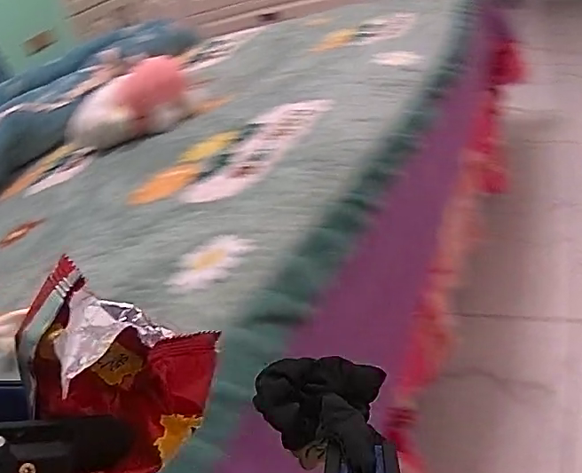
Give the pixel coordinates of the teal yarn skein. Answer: no teal yarn skein visible
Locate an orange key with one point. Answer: not in view
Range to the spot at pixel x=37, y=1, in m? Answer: 2.594 m
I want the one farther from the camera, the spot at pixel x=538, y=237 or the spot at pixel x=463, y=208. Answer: the spot at pixel x=538, y=237
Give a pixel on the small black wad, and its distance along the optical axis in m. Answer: x=321, y=398, 0.126 m
